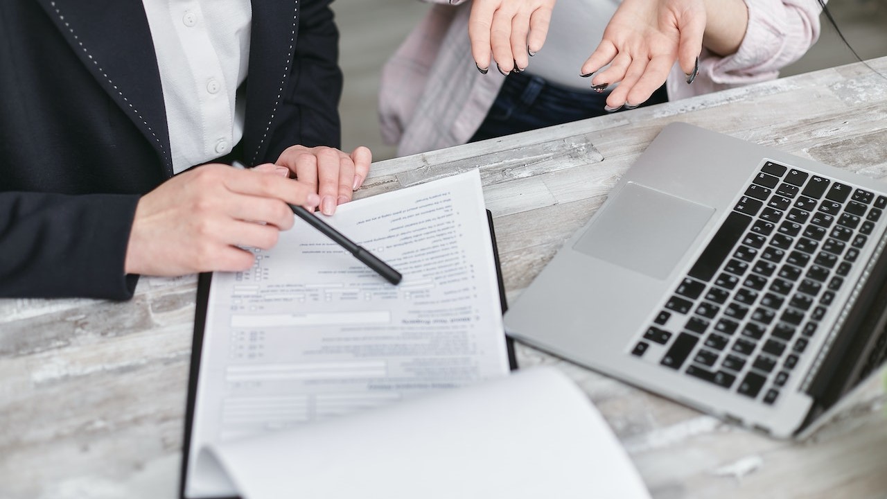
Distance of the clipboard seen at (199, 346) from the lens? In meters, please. 0.67 meters
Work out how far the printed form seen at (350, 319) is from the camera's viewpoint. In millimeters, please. 687 millimeters
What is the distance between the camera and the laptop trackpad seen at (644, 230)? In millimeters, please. 745 millimeters
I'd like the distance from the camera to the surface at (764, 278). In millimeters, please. 694 millimeters
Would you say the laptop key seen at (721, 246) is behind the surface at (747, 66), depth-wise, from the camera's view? No
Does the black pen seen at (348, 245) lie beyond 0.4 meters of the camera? Yes
